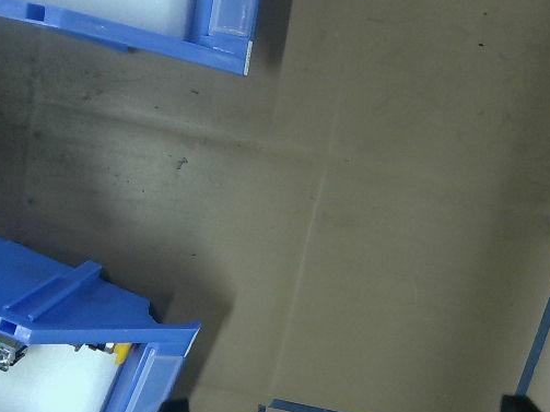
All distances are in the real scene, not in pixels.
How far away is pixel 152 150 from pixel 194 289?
0.13m

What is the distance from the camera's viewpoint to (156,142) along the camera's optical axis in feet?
1.46

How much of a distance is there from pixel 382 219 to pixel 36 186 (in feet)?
1.00

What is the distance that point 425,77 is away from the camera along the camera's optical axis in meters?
0.42

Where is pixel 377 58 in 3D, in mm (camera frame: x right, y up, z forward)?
(85, 122, 419)

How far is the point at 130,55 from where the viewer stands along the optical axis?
0.43 m

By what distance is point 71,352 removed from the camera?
1.542 ft

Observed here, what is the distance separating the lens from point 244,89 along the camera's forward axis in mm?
430

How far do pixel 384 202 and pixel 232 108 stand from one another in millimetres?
154

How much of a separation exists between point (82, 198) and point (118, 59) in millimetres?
124

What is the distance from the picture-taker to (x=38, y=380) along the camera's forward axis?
18.83 inches

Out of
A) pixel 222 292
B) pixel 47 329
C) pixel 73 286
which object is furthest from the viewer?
pixel 222 292

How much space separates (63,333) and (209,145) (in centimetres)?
18.8

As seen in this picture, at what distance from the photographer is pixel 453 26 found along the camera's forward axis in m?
0.41

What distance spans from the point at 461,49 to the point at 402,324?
0.24 metres

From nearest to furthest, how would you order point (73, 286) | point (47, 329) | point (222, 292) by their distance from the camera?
point (47, 329) < point (73, 286) < point (222, 292)

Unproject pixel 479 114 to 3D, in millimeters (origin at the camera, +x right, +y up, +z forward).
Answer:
(173, 78, 421)

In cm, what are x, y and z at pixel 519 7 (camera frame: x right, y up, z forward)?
(19.8, 16.1, 40.4)

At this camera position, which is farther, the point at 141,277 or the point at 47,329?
the point at 141,277

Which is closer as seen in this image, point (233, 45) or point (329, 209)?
point (233, 45)

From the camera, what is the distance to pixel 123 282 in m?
0.47

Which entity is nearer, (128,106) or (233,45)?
(233,45)

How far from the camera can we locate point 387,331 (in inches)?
18.12
